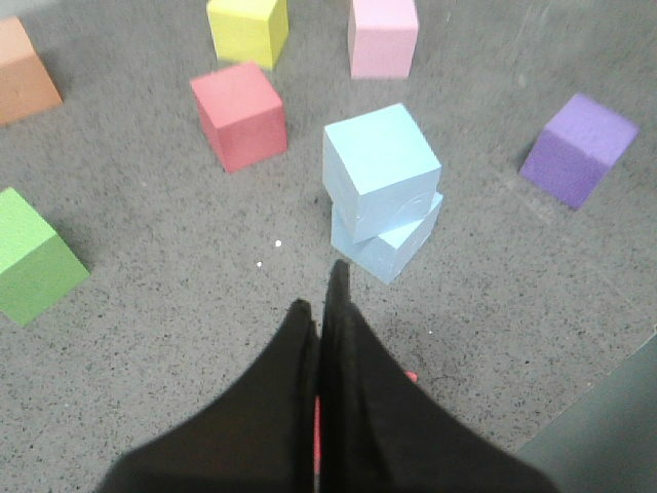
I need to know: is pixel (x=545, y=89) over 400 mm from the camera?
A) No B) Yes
B
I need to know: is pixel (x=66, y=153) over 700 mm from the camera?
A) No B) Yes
A
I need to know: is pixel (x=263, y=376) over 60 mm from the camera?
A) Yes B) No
A
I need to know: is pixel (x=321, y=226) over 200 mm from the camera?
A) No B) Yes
B
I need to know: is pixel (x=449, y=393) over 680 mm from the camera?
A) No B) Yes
A
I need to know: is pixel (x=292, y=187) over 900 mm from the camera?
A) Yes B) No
B
